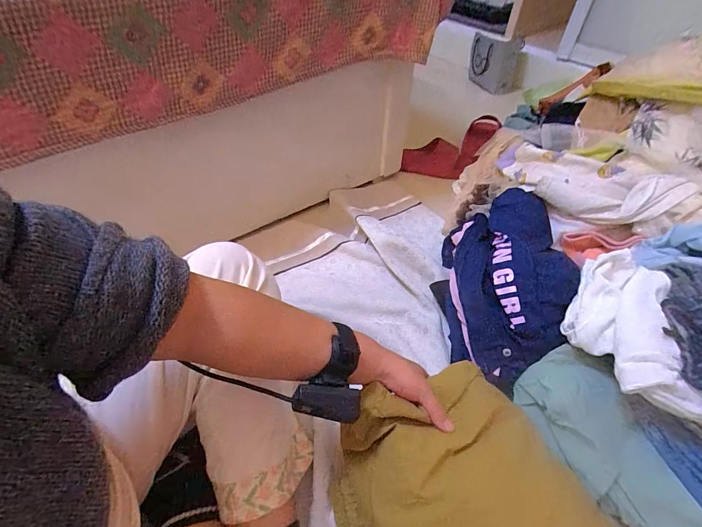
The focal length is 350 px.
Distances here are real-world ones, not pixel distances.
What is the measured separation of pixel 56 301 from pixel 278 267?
526 mm

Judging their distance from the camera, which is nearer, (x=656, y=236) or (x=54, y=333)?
(x=54, y=333)

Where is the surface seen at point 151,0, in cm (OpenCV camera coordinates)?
(-25.8, -34.0, 45.2)

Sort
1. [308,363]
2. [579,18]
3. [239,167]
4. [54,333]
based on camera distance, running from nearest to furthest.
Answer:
[54,333] < [308,363] < [239,167] < [579,18]

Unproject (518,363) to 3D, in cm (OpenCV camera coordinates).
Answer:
(23.7, 14.2, 49.5)

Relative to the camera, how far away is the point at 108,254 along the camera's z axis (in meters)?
0.238

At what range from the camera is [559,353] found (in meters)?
0.484

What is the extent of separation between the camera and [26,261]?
196 mm

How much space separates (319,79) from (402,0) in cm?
19.4

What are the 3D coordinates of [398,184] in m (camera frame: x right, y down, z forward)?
(0.126, -0.212, 0.933)

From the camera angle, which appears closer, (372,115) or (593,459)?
(593,459)

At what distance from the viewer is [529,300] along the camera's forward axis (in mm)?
491

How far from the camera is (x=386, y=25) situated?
0.642m

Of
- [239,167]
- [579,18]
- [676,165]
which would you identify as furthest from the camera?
[579,18]

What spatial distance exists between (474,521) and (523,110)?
3.827 feet

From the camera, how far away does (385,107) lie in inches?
33.38

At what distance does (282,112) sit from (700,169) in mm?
793

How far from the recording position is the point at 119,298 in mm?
232

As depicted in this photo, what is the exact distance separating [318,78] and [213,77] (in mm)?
215

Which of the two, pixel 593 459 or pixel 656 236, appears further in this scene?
pixel 656 236

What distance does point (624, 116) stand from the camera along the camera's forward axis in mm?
691

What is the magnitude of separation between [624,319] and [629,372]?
0.077m

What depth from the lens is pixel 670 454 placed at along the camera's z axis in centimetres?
42.7
